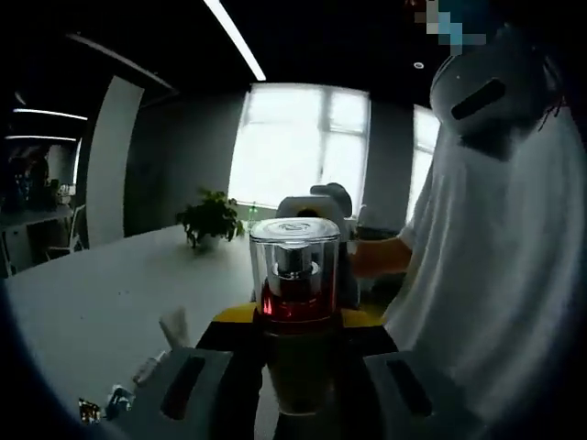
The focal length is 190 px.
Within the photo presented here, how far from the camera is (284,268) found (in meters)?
0.084

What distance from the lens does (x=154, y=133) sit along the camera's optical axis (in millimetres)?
2495

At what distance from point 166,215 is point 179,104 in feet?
6.293

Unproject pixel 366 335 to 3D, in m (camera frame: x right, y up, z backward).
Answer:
(0.031, -0.053, -0.072)

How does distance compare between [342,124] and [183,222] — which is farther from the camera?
[342,124]

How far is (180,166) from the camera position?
2513 millimetres

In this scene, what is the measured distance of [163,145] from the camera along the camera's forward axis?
250.0 cm

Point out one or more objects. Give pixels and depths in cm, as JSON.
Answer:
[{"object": "plant", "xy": [211, 220], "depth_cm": 97.3}]

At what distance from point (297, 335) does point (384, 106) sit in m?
2.891

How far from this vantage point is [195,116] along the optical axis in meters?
2.415

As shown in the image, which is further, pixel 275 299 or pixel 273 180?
pixel 273 180

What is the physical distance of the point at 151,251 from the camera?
2.761 feet

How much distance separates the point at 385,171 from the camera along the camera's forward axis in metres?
2.272

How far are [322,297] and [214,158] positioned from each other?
281.0 centimetres

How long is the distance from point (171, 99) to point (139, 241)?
9.794ft

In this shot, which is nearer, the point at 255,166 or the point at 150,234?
the point at 150,234

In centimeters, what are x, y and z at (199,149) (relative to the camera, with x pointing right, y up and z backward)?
(-144.2, 102.3, -246.7)

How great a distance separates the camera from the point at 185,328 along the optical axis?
0.852 ft
